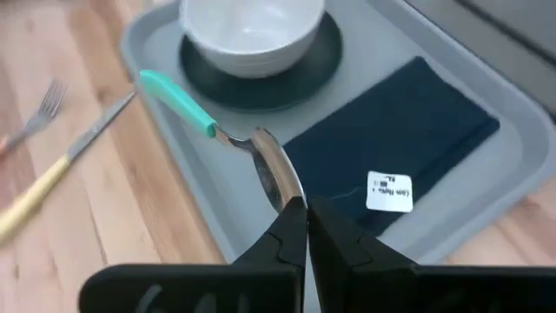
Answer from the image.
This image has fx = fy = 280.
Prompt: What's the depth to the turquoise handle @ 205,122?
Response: Roughly 0.149 metres from the viewpoint.

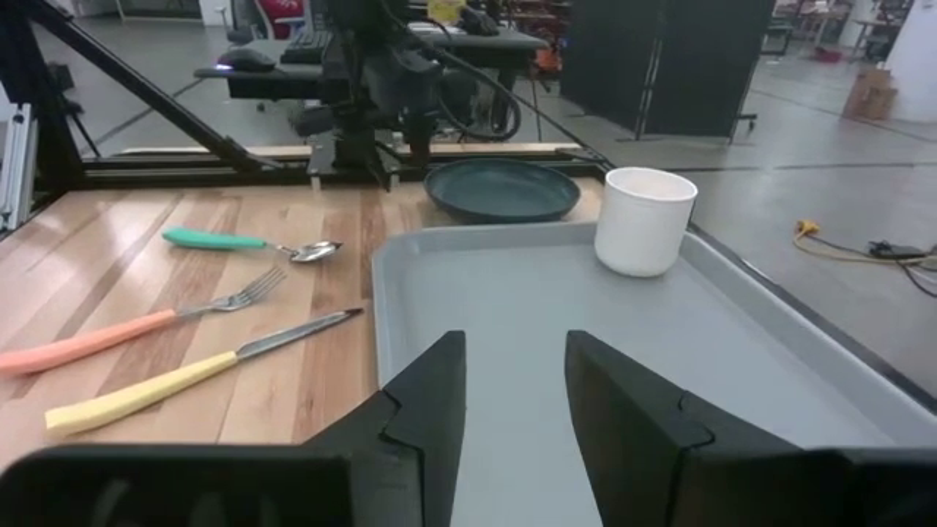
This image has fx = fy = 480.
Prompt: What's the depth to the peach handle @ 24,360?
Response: Roughly 0.326 metres from the viewpoint.

